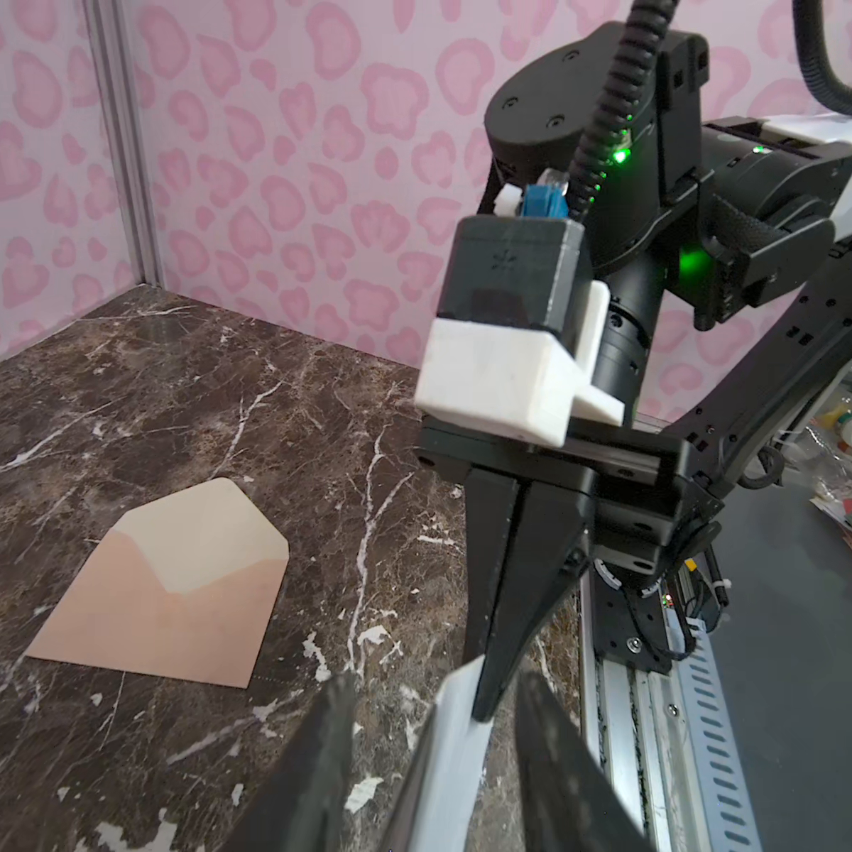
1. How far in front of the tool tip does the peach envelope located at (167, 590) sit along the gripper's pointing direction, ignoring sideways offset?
9.5 inches
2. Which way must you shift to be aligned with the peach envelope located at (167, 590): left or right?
Left
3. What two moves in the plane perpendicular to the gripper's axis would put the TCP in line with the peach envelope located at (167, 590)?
Left: 8.6 inches, down: 8.2 inches
